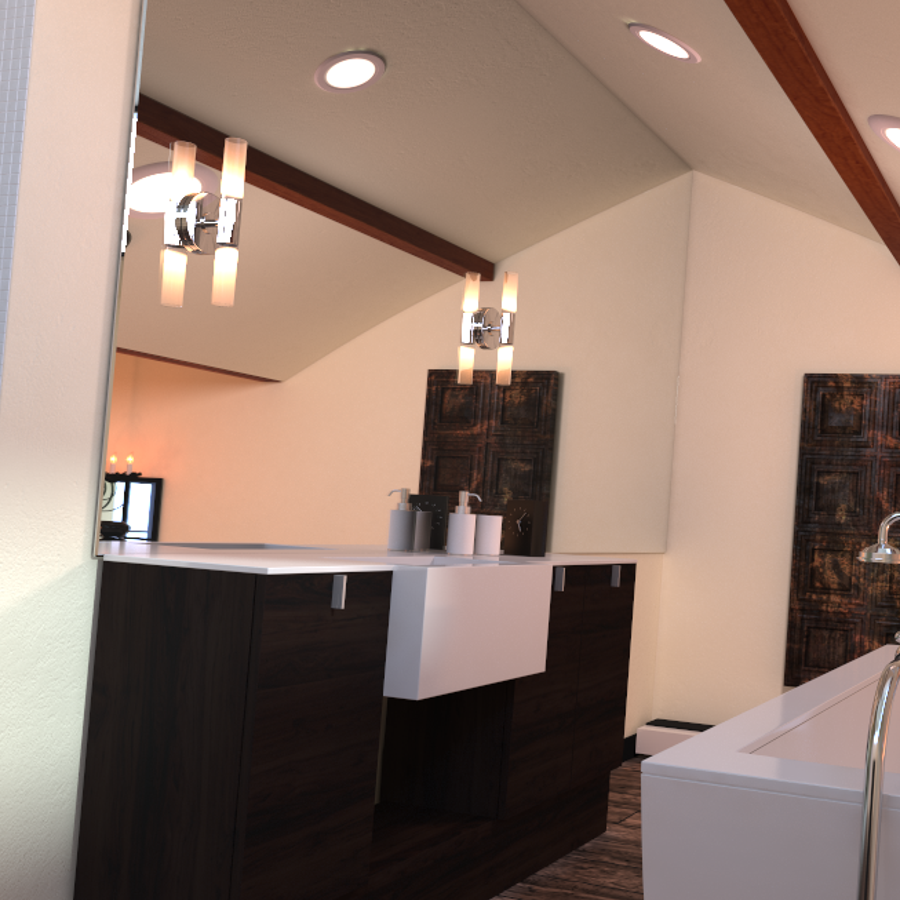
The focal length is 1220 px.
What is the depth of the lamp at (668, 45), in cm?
338.5
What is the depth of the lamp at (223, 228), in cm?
242.2
